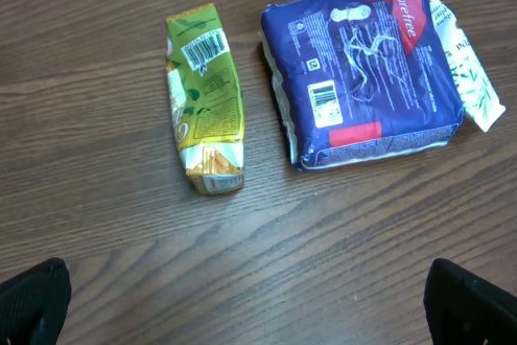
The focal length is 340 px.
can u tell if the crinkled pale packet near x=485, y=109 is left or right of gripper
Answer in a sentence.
Relative to the end effector, the crinkled pale packet near x=485, y=109 falls on the right.
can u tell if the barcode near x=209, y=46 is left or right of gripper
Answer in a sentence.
Relative to the end effector, the barcode near x=209, y=46 falls on the left.
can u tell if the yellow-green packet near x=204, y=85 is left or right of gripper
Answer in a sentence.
Relative to the end effector, the yellow-green packet near x=204, y=85 falls on the left.
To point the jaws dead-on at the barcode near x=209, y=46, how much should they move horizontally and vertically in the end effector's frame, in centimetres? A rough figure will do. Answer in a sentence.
The alignment correction needed for the barcode near x=209, y=46 in the gripper frame is 2 centimetres to the left and 4 centimetres up.
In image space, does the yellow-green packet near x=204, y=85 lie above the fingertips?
Yep.
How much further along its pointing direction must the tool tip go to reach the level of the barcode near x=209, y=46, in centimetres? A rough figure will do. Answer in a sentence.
To be level with the barcode near x=209, y=46, the gripper must still advance 18 centimetres.
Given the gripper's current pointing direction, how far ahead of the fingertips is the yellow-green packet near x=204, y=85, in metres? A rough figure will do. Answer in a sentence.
Only counting the approach direction, the yellow-green packet near x=204, y=85 is forward of the fingertip plane by 0.18 metres.
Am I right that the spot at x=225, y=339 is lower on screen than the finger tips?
Yep.
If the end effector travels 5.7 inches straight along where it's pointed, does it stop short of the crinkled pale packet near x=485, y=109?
yep
